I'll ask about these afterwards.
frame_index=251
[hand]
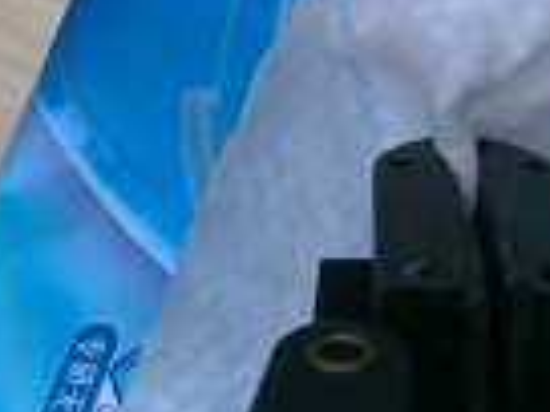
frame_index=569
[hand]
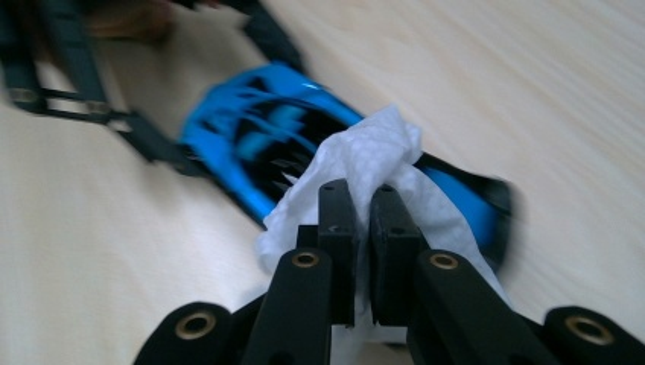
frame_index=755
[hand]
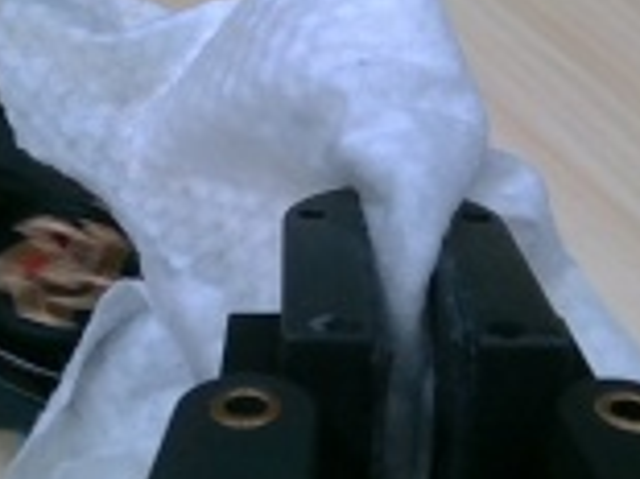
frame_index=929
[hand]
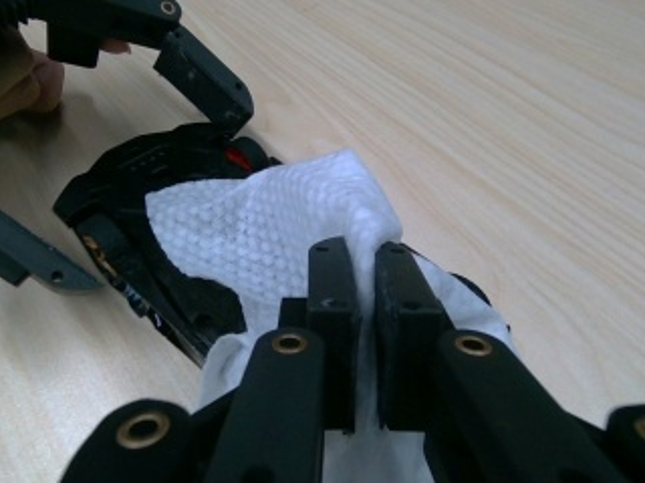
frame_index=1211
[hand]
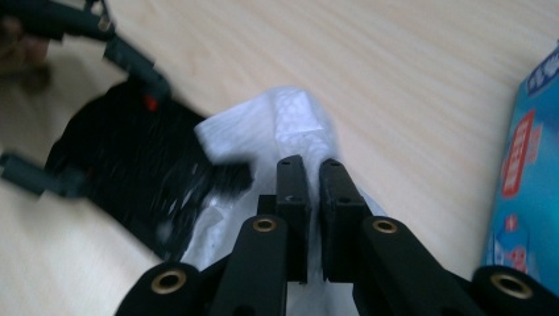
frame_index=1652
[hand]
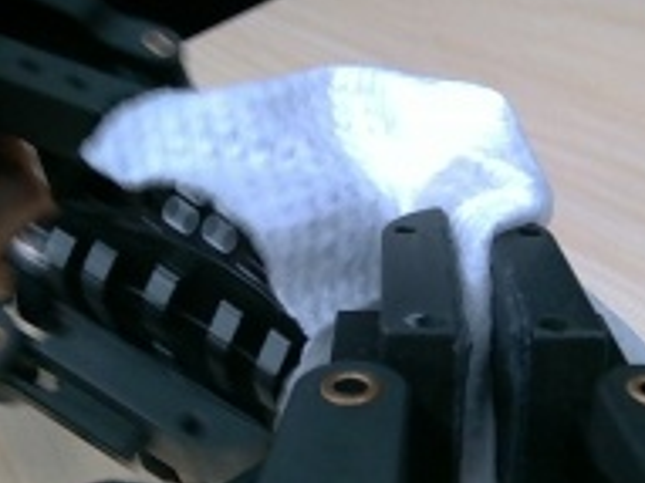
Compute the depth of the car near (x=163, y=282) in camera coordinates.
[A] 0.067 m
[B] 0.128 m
[B] 0.128 m
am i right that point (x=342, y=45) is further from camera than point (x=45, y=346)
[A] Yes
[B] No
[A] Yes
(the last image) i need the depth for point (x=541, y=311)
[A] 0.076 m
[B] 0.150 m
[A] 0.076 m
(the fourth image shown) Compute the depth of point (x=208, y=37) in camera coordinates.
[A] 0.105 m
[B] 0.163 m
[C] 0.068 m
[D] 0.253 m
[D] 0.253 m
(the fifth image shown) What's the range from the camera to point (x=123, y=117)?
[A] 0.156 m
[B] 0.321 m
[A] 0.156 m
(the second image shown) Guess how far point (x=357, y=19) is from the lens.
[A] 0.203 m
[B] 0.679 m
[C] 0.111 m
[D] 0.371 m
[A] 0.203 m
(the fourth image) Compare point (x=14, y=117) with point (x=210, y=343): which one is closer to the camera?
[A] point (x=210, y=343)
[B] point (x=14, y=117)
[A] point (x=210, y=343)
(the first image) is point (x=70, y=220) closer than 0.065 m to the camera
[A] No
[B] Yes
[A] No
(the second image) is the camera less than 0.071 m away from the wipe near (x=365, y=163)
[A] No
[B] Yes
[A] No
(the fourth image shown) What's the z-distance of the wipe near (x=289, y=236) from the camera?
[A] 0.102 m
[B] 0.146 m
[A] 0.102 m
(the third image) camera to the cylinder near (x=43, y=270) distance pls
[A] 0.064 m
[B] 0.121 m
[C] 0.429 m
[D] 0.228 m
[B] 0.121 m
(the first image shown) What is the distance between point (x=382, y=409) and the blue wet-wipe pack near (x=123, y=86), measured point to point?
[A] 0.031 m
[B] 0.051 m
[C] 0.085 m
[C] 0.085 m
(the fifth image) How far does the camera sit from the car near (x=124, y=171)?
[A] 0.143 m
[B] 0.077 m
[A] 0.143 m
